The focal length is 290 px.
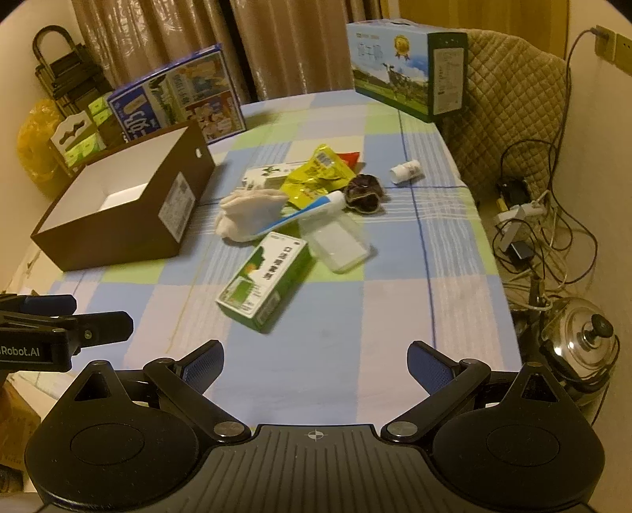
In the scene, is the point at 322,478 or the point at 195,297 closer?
the point at 322,478

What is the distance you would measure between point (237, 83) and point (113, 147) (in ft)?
2.633

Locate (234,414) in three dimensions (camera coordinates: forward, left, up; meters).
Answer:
(0.263, 0.079, -0.141)

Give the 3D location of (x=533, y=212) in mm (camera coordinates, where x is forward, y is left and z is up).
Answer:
(563, -529, 146)

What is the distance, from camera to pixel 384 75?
0.552 m

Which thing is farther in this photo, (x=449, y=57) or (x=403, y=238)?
(x=449, y=57)

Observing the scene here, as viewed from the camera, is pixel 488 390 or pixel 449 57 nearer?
pixel 488 390

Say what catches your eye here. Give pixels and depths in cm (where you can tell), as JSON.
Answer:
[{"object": "steel pot", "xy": [581, 336]}, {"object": "quilted chair", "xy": [514, 111], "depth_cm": 58.5}, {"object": "open brown cardboard box", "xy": [118, 233], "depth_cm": 37.6}, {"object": "power strip", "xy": [518, 213], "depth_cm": 59.2}]

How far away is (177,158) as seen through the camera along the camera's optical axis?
1.365 ft

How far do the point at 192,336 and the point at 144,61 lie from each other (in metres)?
1.985

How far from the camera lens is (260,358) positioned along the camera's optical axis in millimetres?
297

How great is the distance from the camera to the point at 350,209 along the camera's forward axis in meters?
0.414

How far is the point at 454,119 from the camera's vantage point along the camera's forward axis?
0.643 m

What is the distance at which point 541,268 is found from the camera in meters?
0.616

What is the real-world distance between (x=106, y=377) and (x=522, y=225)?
2.592 feet

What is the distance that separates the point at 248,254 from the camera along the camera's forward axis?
395mm

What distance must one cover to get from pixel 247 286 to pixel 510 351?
0.952 ft

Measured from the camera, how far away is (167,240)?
39.4cm
